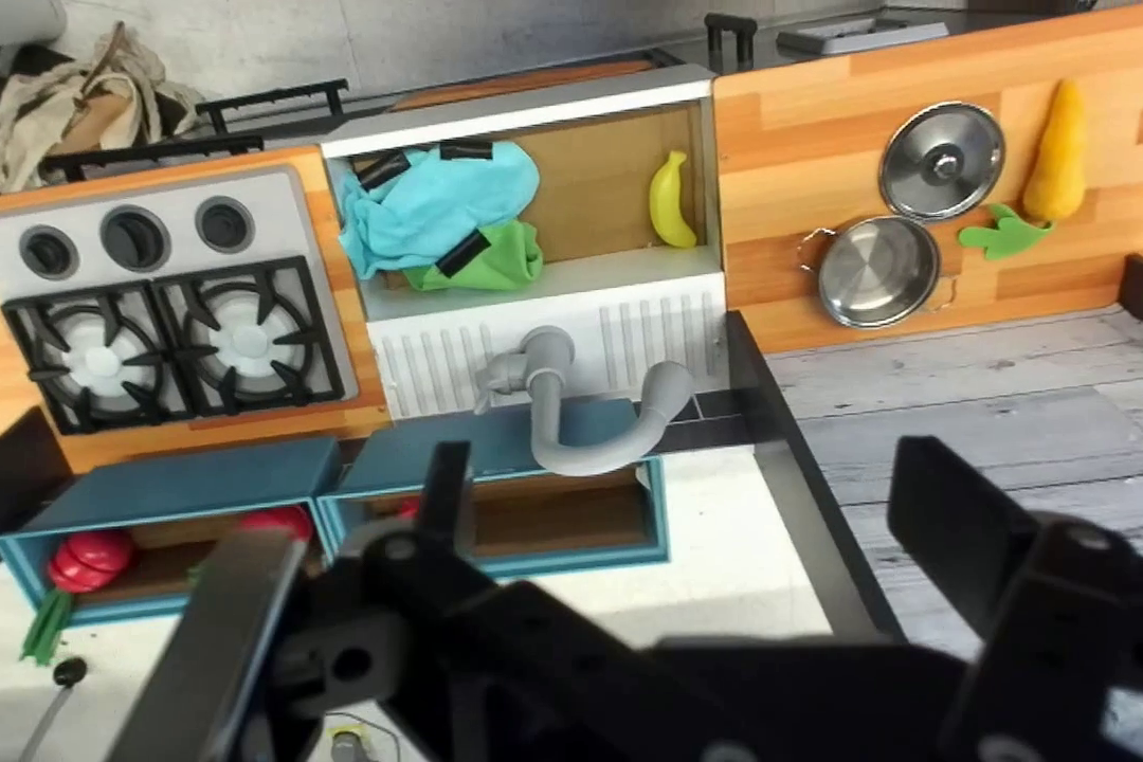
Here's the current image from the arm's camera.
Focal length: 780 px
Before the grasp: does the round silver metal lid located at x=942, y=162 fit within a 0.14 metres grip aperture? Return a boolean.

true

